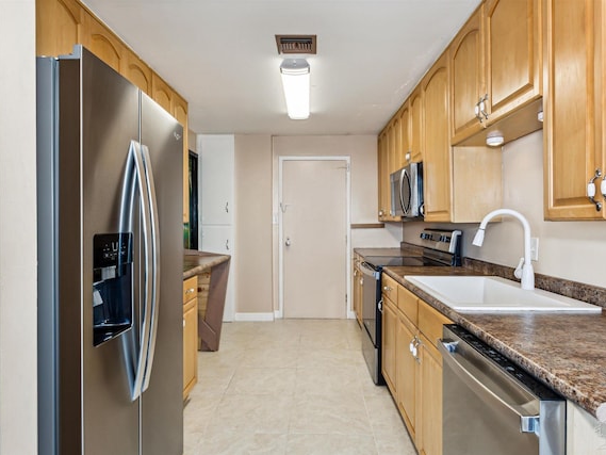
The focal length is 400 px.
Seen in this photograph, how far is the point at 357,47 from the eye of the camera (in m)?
2.30

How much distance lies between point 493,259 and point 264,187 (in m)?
3.00

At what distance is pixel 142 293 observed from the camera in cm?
140

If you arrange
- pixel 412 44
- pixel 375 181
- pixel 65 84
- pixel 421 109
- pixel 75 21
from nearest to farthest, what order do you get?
pixel 65 84
pixel 75 21
pixel 412 44
pixel 421 109
pixel 375 181

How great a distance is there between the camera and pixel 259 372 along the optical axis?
3184mm

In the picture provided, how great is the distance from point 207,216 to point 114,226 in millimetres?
3598

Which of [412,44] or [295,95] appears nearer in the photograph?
[412,44]

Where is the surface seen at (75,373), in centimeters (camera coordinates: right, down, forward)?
(-62, 40, 110)

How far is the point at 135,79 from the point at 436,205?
6.65 ft

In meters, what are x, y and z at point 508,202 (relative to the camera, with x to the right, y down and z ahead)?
(1.17, -0.14, 2.24)

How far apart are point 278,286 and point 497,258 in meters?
3.01

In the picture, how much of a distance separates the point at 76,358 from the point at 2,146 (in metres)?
0.58

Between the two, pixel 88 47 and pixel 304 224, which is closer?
pixel 88 47

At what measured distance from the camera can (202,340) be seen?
3.71m

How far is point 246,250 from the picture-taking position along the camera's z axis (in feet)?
15.7

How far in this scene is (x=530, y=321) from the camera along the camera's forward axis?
1.23 m

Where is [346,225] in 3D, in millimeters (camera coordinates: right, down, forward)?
(535, -26, 4835)

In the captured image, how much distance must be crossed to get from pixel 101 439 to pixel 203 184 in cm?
382

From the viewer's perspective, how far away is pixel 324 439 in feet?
7.23

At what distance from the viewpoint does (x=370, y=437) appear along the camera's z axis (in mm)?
2221

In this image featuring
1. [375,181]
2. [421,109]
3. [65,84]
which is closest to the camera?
[65,84]

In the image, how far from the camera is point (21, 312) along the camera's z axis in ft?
3.00

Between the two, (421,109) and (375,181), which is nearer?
(421,109)
